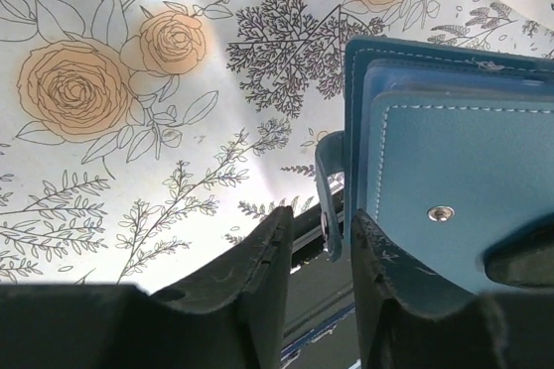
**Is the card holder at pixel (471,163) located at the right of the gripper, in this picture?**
Yes

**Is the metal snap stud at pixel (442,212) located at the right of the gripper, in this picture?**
Yes

